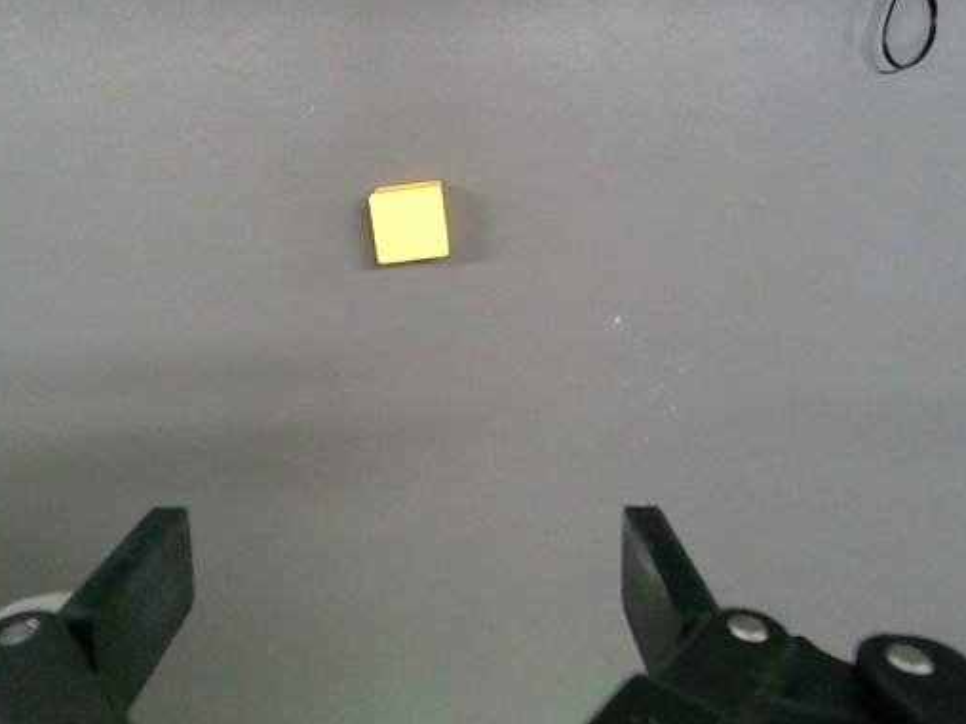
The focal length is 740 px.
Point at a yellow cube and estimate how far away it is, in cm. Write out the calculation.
Position in the image: (407, 211)
Endpoints: (404, 185), (414, 259)
Size in the image = √((414 - 404)² + (259 - 185)²) = 75 px
Real size ≈ 5.2 cm
Distance from the camera = focal length × real size / size in the image = 740 × 5.2 / 75 = 51.3 cm
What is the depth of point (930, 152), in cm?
55.3
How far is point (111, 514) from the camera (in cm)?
61.6
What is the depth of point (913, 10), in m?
0.533
